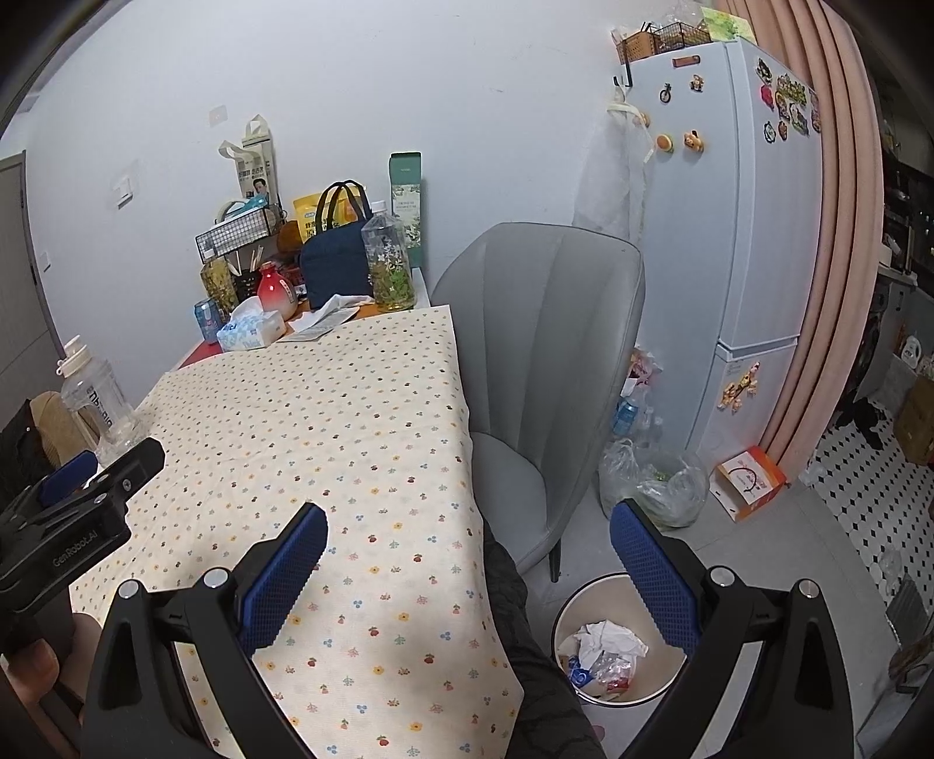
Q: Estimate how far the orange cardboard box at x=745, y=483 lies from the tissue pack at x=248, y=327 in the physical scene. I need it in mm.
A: approx. 1515 mm
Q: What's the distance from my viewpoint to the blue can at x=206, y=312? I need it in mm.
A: approx. 701 mm
